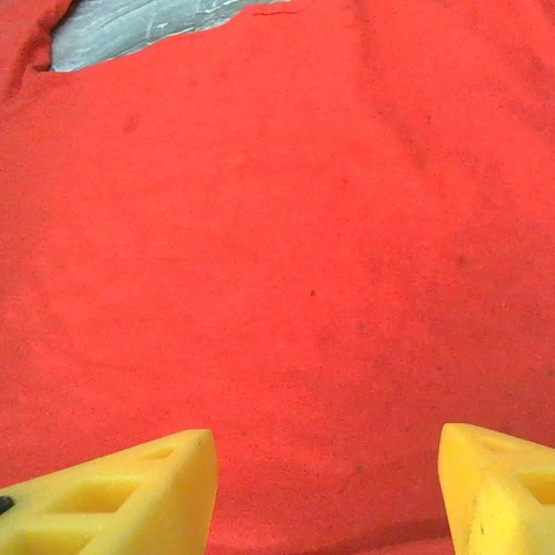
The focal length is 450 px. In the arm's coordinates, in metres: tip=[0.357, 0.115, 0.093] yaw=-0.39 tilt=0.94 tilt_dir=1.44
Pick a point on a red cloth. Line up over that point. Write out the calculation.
Red cloth: pixel (319, 231)
Going straight down, the gripper lands at: (400, 468)
Gap right in the image ~ -0.027 m
Gap up in the image ~ 0.099 m
Image right, in the arm's axes = (cos(yaw), sin(yaw)) = (cos(-0.39), sin(-0.39)) = (0.925, -0.380)
Image up, in the arm's axes = (-sin(yaw), cos(yaw)) = (0.380, 0.925)
Move = gap right * image right + gap up * image up = -0.027 * (0.925, -0.380) + 0.099 * (0.380, 0.925) = (0.013, 0.102) m
Target = tip + move = (0.357, 0.115) + (0.013, 0.102) = (0.370, 0.217) m
Length of the move = sqrt(0.013**2 + 0.102**2) = 0.103 m
Lined up before moving (within 0.02 m)? 0.103 >= 0.02, so no
